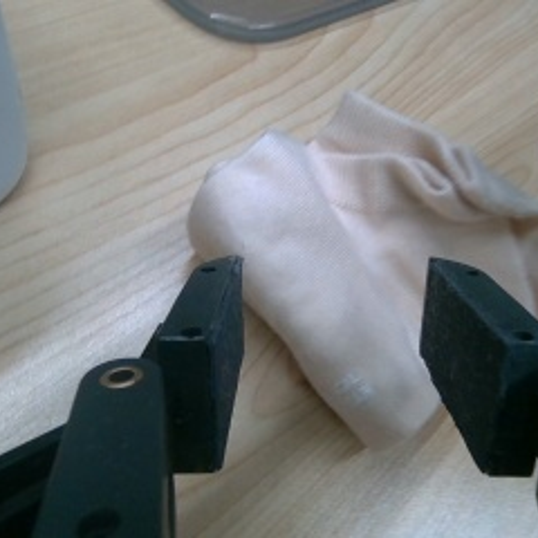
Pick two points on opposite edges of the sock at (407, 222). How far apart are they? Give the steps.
Physical span ≈ 6.8 cm
Opposite edges: (280, 339), (477, 159)
Span in pixels = √((477 − 280)² + (339 − 159)²) = 267 px
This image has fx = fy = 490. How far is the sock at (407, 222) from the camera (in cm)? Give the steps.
Distance from the camera = focal length × physical span ÷ span in pixels = 490 × 6.8 ÷ 267 = 12.5 cm
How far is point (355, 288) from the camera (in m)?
0.11
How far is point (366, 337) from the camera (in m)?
0.11
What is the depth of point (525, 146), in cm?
23.0
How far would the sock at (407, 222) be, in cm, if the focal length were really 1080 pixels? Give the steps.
Distance from the camera = focal length × physical span ÷ span in pixels = 1080 × 6.8 ÷ 267 = 27.5 cm
